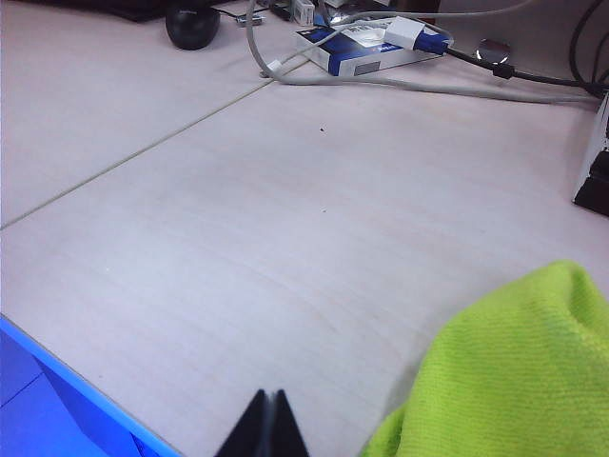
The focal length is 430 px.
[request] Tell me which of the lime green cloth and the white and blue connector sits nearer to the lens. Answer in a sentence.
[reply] It looks like the lime green cloth is nearer.
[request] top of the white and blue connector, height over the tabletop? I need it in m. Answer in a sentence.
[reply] Its top is 0.039 meters up.
